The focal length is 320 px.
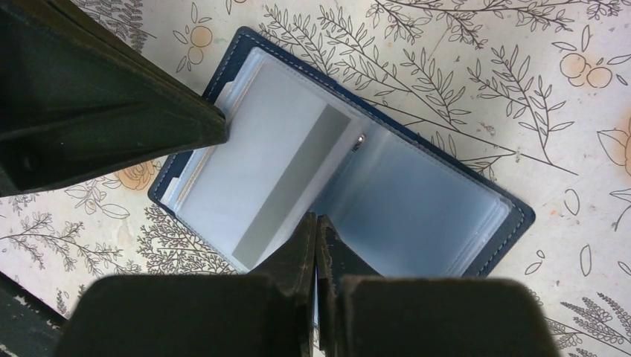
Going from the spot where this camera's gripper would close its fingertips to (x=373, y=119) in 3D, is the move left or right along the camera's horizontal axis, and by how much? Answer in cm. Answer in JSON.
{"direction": "right", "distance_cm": 2.5}

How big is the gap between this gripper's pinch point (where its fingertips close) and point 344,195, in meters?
0.018

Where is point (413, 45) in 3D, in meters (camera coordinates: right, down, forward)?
(0.042, -0.060, 0.141)

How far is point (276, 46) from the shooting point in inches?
6.16

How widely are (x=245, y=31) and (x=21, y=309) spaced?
0.238 m

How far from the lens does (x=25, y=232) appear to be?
0.211m

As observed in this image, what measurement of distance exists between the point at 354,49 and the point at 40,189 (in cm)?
13.8

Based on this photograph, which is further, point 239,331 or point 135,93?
point 135,93

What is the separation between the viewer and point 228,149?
0.160 metres

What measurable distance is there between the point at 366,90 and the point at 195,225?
0.362 feet

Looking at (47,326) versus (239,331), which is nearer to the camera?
(239,331)

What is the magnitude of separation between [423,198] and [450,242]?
0.022m

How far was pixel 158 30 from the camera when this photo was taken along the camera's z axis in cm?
17.3

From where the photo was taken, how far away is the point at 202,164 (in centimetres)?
16.5

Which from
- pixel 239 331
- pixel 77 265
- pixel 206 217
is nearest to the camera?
pixel 239 331

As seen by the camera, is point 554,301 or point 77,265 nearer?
point 554,301

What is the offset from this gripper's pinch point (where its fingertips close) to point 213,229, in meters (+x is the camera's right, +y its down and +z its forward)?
(-0.053, 0.006, 0.015)

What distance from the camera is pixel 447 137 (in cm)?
14.1

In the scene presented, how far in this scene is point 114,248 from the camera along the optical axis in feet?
0.632

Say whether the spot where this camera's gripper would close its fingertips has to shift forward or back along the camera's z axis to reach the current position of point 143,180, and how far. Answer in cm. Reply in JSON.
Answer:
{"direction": "forward", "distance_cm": 3.4}

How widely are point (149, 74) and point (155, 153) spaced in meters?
0.033

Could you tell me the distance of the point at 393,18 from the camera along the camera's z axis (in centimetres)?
14.3

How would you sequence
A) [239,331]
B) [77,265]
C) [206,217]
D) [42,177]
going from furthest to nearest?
[77,265], [206,217], [42,177], [239,331]

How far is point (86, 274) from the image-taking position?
200 mm

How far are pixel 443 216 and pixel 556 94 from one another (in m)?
0.067

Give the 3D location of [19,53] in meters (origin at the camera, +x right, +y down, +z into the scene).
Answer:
(-0.095, -0.041, 0.101)

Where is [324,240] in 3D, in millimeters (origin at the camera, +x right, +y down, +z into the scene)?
(2, 19, 106)
